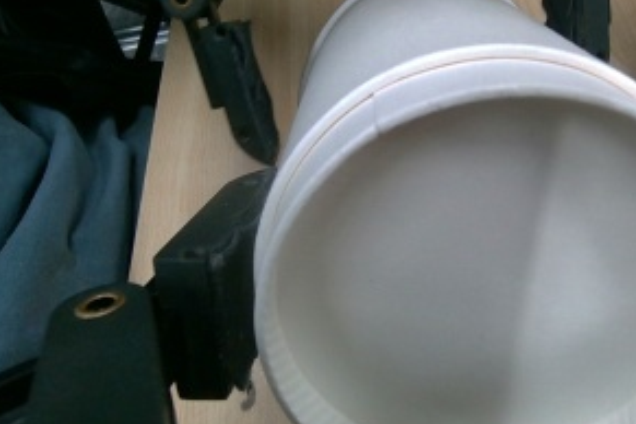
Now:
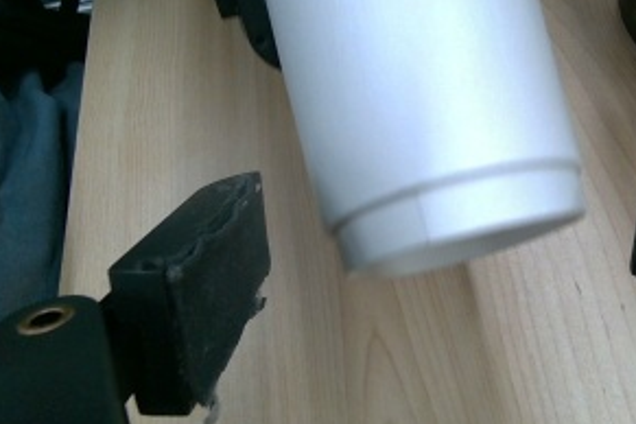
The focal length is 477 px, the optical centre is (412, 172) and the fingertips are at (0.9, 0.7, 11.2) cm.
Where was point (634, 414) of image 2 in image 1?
out of view
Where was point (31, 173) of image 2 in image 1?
[103, 217]
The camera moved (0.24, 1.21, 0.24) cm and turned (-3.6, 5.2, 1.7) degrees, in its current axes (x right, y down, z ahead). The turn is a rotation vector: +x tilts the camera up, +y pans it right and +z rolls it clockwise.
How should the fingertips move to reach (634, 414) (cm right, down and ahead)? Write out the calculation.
Same point in image 1: out of view, so can't triangulate
Depth by eye ≈ 16.3 cm
Right of the camera ≈ 7.7 cm
Down from the camera ≈ 8.4 cm
From the fingertips = (right, down, depth) − fingertips = (7.7, 8.4, 16.3) − (0.9, 0.7, 11.2) = (6.8, 7.7, 5.1) cm
Between the fingers? no
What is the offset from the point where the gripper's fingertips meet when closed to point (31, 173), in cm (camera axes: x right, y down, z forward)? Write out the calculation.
Same point in image 1: (103, 217)
Lens distortion: small
Corrected for the turn = (103, 217) rotated by (3.6, -5.2, -1.7) degrees = (40, 199)
Disparity in y = 199 − 173 = 26 px
Pixels from centre = 199 − 172 = 27 px
Depth = (focal length × move down − pixels from centre × move ahead) ÷ disparity = (477 × 1.21 − 27 × 0.24) ÷ 26 = (577.17 − 6.48) ÷ 26 = 570.69 ÷ 26 = 21.9 cm
Right of the camera ≈ -17.7 cm
Down from the camera ≈ 0.1 cm
From the fingertips = (right, down, depth) − fingertips = (-17.7, 0.1, 21.9) − (0.9, 0.7, 11.2) = (-18.6, -0.6, 10.7) cm
Between the fingers? no
